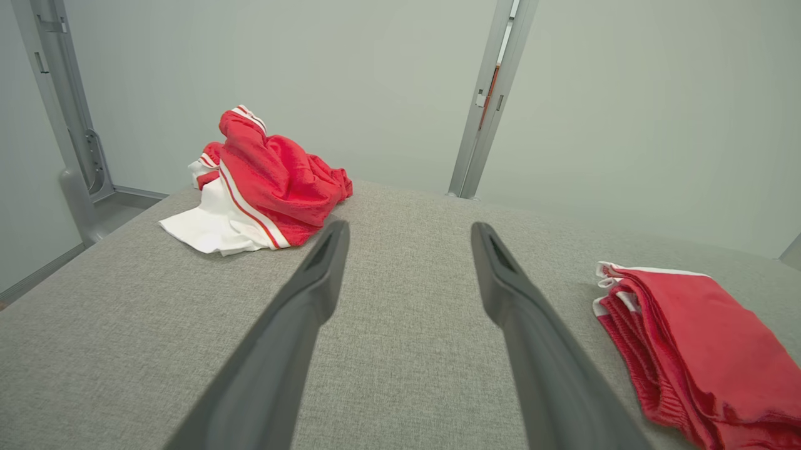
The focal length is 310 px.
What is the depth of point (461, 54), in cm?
65.9
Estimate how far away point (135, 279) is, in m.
0.25
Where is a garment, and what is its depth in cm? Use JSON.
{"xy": [273, 189], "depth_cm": 30.2}
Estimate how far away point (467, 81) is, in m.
0.68
